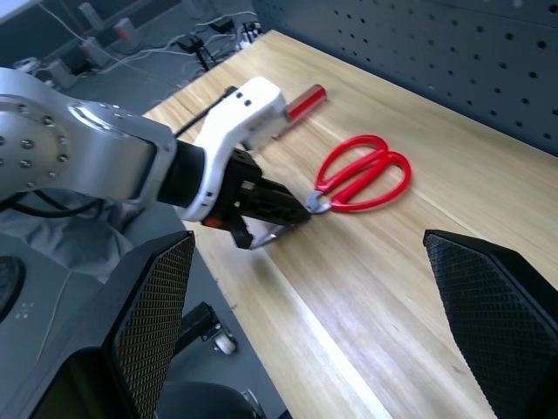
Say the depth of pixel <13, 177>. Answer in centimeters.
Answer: 19 cm.
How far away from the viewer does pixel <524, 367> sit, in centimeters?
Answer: 6 cm.
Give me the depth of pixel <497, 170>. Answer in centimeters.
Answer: 29 cm.
